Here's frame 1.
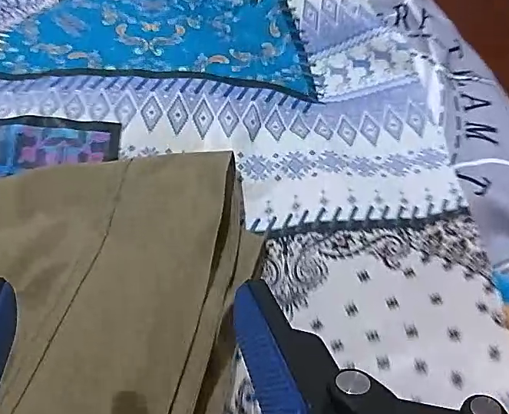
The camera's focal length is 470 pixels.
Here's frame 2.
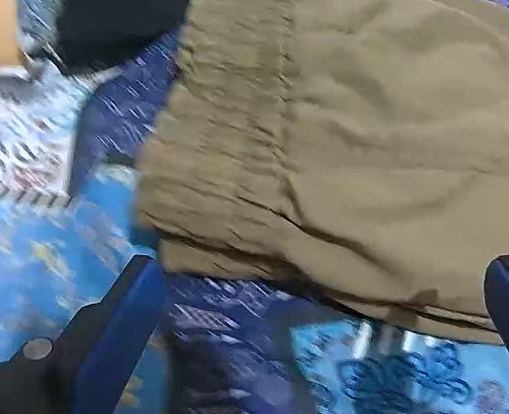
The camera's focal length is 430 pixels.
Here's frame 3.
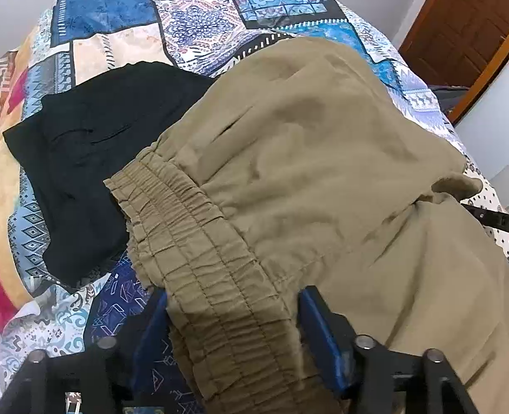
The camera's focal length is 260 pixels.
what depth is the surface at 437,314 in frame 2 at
147 millimeters
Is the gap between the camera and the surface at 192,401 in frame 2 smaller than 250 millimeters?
Yes
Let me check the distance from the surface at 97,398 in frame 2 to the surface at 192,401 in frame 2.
66 millimeters
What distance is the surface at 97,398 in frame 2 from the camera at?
76 millimeters
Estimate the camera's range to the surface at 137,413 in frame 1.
179 millimeters
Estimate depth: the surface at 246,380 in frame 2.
138 millimeters
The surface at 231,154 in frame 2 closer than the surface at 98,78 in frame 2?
Yes
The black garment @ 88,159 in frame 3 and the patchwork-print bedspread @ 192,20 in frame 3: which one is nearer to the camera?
The black garment
